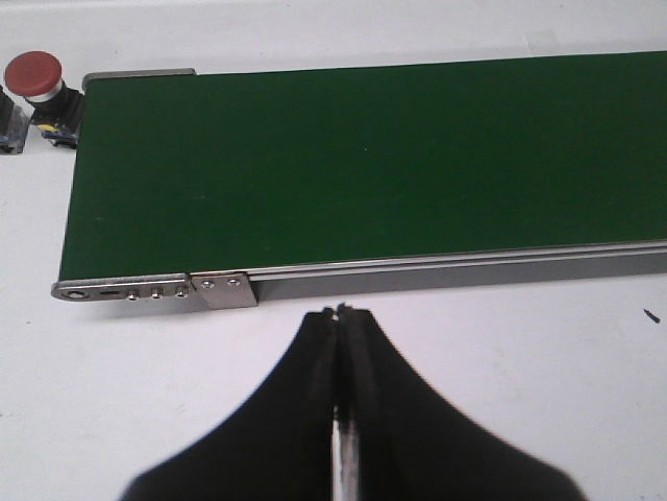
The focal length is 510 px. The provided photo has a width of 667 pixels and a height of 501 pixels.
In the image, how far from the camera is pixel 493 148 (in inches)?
13.68

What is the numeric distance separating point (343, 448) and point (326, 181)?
0.829 ft

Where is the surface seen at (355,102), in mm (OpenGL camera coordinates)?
(15, 88, -361)

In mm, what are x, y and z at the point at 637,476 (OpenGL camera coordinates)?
(194, -160, -329)

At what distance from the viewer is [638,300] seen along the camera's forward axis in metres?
0.378

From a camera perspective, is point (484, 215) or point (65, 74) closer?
point (484, 215)

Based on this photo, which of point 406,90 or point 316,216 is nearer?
point 316,216

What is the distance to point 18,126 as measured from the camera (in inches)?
16.23

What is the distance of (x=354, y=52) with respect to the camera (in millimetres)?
468

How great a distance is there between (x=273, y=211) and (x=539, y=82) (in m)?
0.214

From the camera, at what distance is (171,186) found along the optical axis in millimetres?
331

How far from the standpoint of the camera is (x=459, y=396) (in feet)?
1.141

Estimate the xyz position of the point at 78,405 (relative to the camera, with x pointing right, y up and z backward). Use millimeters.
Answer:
(-168, -117, -339)

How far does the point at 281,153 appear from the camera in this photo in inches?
13.51

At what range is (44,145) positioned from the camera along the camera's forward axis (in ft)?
1.382

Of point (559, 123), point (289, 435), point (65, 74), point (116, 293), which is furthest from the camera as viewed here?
point (65, 74)

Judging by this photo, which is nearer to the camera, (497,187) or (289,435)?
(289,435)

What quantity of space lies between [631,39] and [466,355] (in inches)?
13.63

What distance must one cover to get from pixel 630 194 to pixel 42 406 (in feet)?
1.339

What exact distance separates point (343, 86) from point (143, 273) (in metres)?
0.186

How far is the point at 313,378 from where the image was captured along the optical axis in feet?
0.283

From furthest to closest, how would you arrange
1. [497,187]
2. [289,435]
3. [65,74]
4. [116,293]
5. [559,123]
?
[65,74] > [559,123] > [497,187] > [116,293] > [289,435]

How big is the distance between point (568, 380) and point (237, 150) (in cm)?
27.5
